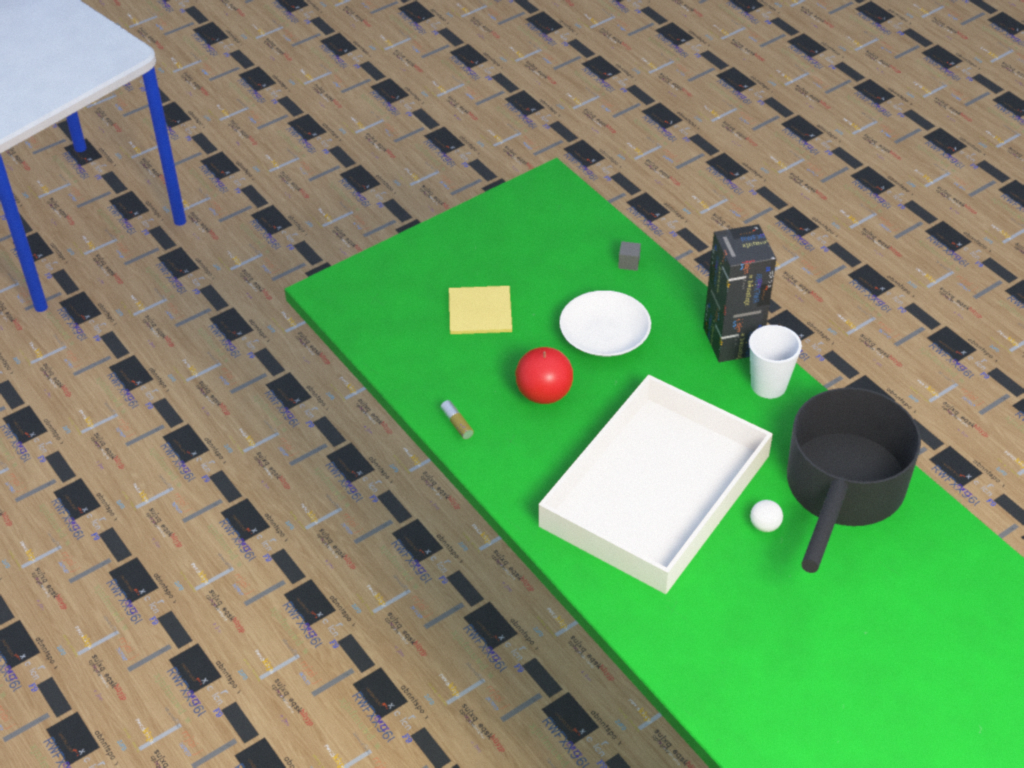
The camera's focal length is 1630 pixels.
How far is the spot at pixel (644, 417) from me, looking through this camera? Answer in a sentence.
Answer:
That's 233 centimeters.
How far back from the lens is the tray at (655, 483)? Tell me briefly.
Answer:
Looks like 225 centimeters.
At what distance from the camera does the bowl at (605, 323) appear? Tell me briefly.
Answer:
Maybe 246 centimeters.
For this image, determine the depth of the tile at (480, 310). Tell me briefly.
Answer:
Around 248 centimeters.
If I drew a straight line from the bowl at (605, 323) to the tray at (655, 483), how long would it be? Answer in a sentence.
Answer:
It comes to 31 centimeters.
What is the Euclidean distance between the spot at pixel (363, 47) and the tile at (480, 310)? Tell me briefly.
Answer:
Straight line: 186 centimeters.
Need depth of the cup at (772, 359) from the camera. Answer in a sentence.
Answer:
I'd say 237 centimeters.
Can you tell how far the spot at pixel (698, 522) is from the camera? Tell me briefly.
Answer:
220 centimeters or so.
